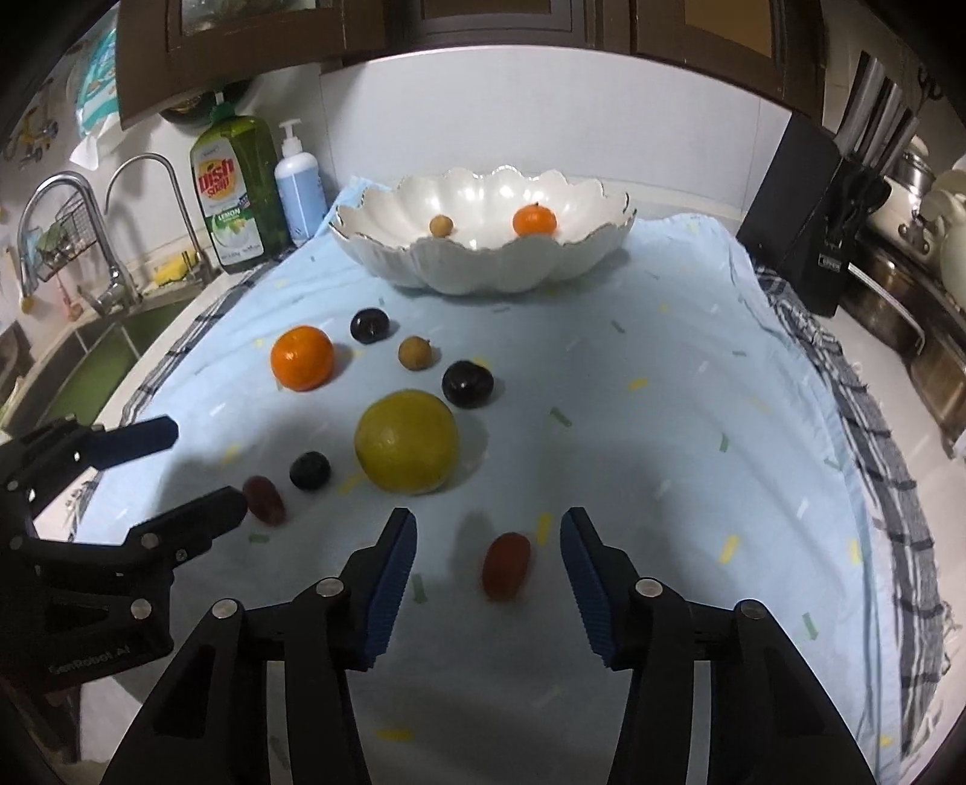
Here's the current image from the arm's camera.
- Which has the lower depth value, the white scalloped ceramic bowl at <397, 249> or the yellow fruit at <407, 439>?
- the yellow fruit
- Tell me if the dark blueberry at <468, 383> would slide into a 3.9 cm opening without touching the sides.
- yes
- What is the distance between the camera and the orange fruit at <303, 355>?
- 21.2 cm
